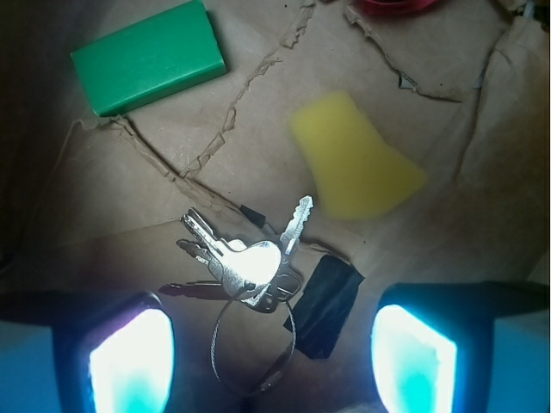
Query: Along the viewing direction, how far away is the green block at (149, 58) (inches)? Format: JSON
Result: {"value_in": 4.6}
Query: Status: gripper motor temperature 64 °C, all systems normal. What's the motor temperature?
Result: 64 °C
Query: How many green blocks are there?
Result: There is one green block.
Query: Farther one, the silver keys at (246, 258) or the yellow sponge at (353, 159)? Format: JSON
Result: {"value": "silver keys"}
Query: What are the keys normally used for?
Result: Opening locks
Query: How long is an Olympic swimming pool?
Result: 50 metres
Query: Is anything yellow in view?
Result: Yes, there is.
